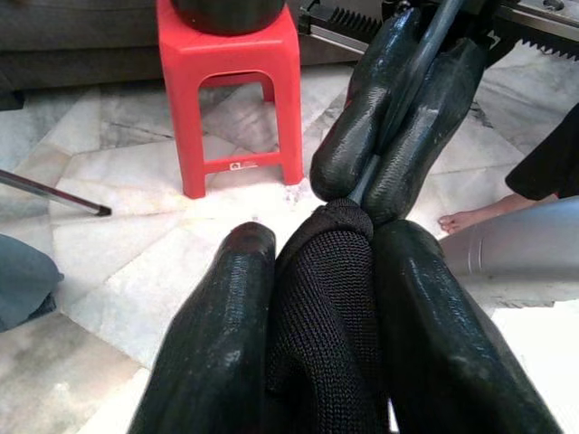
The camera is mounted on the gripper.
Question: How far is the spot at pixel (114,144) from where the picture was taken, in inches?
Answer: Roughly 38.9 in

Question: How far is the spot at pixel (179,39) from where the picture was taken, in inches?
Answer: Roughly 26.3 in

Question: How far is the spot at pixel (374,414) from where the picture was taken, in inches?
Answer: Roughly 2.6 in

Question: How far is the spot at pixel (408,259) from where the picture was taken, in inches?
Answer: Roughly 2.9 in

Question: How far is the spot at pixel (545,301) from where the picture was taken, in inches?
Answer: Roughly 12.8 in

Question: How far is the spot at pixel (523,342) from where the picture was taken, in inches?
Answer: Roughly 34.3 in

